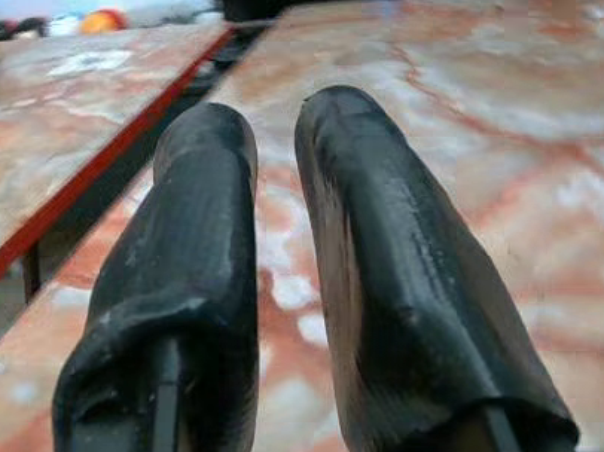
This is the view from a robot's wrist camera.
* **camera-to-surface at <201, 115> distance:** 9.1 centimetres.
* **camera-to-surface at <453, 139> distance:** 44.1 centimetres.
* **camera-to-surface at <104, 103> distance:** 62.7 centimetres.
